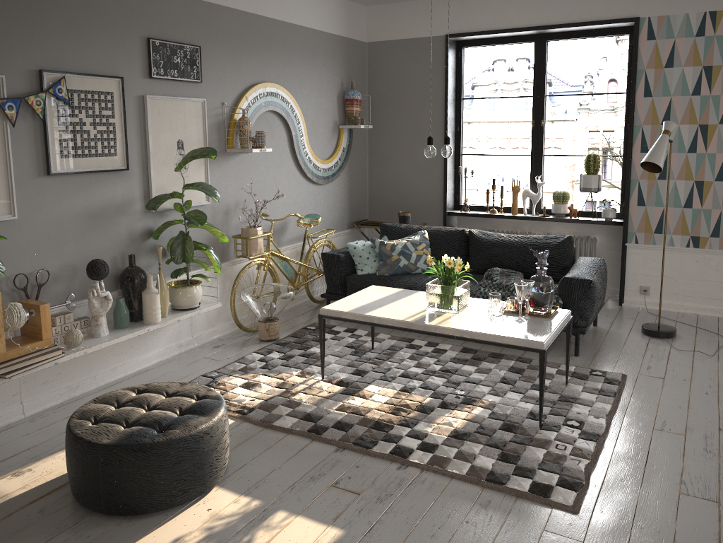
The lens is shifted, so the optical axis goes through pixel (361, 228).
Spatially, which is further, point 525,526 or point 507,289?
point 507,289

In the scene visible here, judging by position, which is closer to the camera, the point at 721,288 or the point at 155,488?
the point at 155,488

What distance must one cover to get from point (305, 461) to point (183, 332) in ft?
6.48

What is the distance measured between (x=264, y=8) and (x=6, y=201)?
9.14ft

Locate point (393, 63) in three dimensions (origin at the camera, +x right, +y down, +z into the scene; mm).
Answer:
(348, -1783, 6768)

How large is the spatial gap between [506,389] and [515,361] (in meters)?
0.51

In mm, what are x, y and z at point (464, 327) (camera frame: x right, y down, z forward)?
(598, 571, 3612)

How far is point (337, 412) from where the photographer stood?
363 centimetres

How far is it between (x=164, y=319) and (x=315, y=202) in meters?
2.35

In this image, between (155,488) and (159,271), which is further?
(159,271)

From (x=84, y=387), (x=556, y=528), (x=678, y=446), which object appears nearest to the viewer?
(x=556, y=528)

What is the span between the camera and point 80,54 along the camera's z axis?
12.6 ft

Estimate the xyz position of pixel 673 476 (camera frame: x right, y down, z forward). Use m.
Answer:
(1.48, 1.18, 2.96)

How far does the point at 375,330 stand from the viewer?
522 cm

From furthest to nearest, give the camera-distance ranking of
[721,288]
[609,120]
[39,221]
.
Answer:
[609,120] > [721,288] > [39,221]

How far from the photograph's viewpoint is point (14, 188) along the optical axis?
11.5 ft

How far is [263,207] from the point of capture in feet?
18.0

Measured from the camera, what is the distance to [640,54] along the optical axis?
5581mm

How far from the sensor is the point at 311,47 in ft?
19.6

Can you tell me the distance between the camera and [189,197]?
4683 mm

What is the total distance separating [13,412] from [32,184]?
1.31 metres

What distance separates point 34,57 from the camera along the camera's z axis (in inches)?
141

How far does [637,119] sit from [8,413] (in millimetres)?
5381
